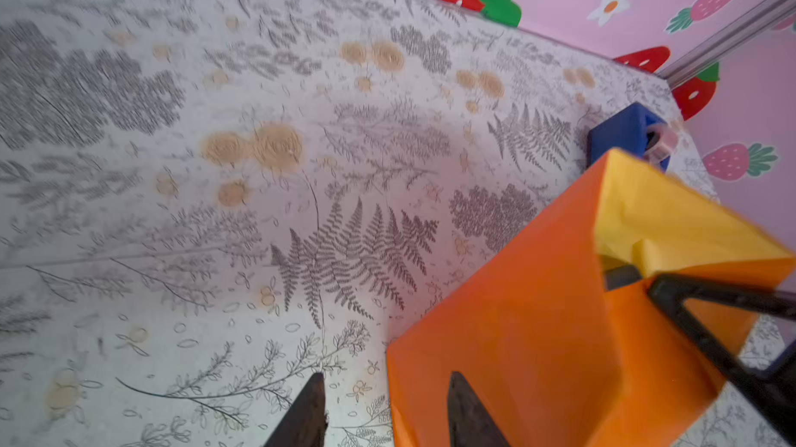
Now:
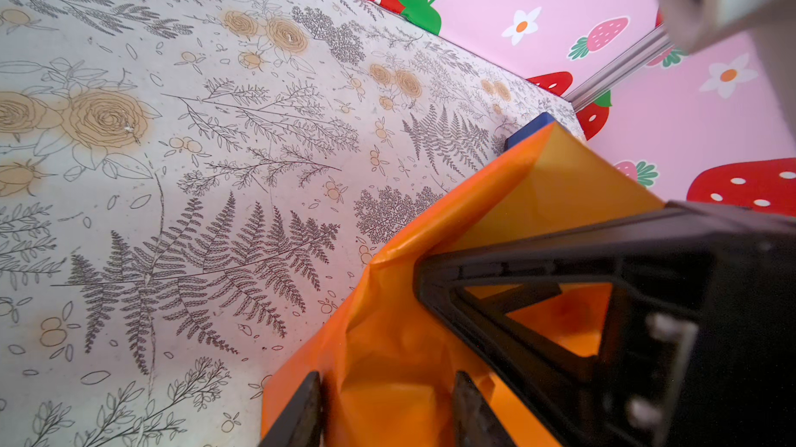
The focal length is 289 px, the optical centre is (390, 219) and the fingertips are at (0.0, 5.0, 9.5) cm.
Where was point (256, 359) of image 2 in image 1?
[385, 324]
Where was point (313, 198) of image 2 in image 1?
[417, 199]
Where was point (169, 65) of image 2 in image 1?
[309, 98]
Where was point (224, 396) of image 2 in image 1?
[367, 349]
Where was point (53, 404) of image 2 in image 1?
[273, 342]
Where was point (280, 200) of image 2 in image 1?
[393, 201]
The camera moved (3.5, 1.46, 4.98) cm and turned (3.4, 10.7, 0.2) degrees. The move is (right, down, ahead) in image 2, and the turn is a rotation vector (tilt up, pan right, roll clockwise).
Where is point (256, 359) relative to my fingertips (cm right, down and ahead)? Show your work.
Match in image 1: (385, 324)
Lens distortion: small
Corrected for the turn = (385, 324) rotated by (-3.4, -10.7, -0.2) degrees = (330, 347)
Shift in x = 330 - 256 = 74 px
Pixels from centre = 330 - 390 = -60 px
Depth = (focal length * move right - pixels from centre * move ahead) / shift = (289 * 3.5 - (-60) * 4.98) / 74 = (1011.5 - (-298.8)) / 74 = 1310.3 / 74 = 17.7 cm
Right of the camera: about -8.2 cm
Down from the camera: about 8.0 cm
From the fingertips = (right, down, depth) - fingertips = (-8.2, 8.0, 17.7) - (0.0, 5.0, 9.5) = (-8.2, 3.0, 8.2) cm
Between the fingers? no
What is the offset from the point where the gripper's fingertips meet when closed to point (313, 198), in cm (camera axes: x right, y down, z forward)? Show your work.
Match in image 1: (417, 199)
Lens distortion: small
Corrected for the turn = (417, 199) rotated by (-3.4, -10.7, -0.2) degrees = (363, 216)
Shift in x = 363 - 313 = 50 px
Pixels from centre = 363 - 390 = -27 px
Depth = (focal length * move right - pixels from centre * move ahead) / shift = (289 * 3.5 - (-27) * 4.98) / 50 = (1011.5 - (-134.46)) / 50 = 1145.96 / 50 = 22.9 cm
Right of the camera: about -6.0 cm
Down from the camera: about -1.5 cm
From the fingertips = (right, down, depth) - fingertips = (-6.0, -1.5, 22.9) - (0.0, 5.0, 9.5) = (-6.0, -6.5, 13.4) cm
Between the fingers? no
